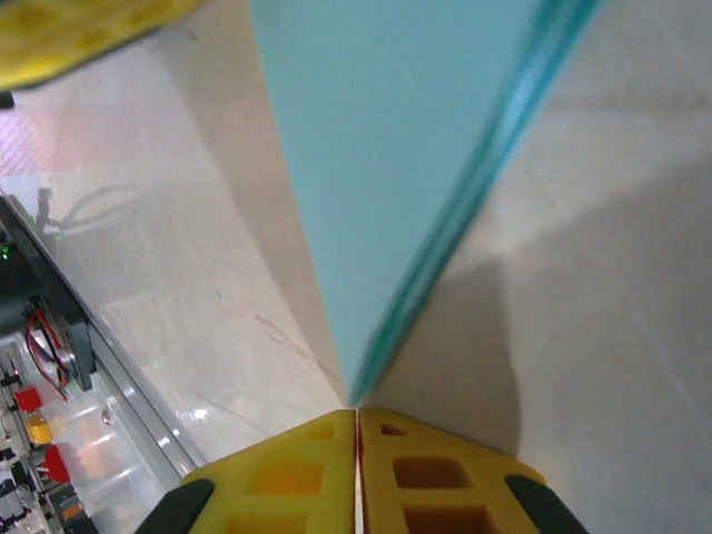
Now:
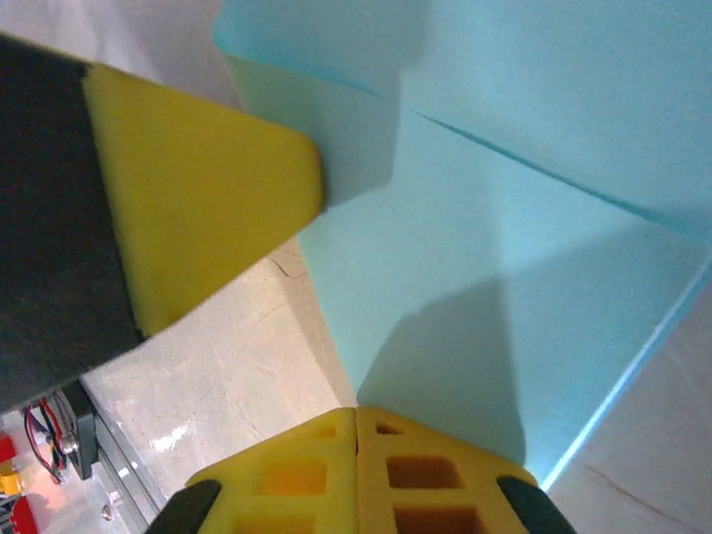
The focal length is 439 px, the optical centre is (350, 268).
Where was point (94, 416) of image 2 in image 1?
[86, 325]
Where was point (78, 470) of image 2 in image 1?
[78, 381]
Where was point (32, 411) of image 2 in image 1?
[36, 334]
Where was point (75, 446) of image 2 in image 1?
[72, 356]
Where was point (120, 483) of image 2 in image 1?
[113, 384]
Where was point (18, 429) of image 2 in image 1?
[39, 377]
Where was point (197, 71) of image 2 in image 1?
out of view
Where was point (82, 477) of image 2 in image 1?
[83, 389]
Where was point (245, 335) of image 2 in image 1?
[176, 139]
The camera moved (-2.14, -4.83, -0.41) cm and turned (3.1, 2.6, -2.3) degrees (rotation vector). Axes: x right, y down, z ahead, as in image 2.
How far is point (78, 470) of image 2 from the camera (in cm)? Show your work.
Match in image 1: (78, 381)
Lens distortion: small
With the camera's turn undone = (78, 381) rotated by (-3.1, -2.6, 2.3) degrees = (40, 399)
Disparity in y = 399 - 470 = -71 px
Pixels from centre = 399 - 268 = 131 px
Depth = (focal length · move down - pixels from centre · move ahead) / disparity = (439 · (-4.83) - 131 · (-0.41)) / (-71) = (-2120.37 - (-53.71)) / (-71) = -2066.66 / (-71) = 29.1 cm
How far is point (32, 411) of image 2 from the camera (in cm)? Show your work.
Match in image 1: (36, 334)
Lens distortion: small
With the camera's turn undone = (36, 334) rotated by (-3.1, -2.6, 2.3) degrees = (-1, 348)
Disparity in y = 348 - 411 = -63 px
Pixels from centre = 348 - 268 = 80 px
Depth = (focal length · move down - pixels from centre · move ahead) / disparity = (439 · (-4.83) - 80 · (-0.41)) / (-63) = (-2120.37 - (-32.8)) / (-63) = -2087.57 / (-63) = 33.1 cm
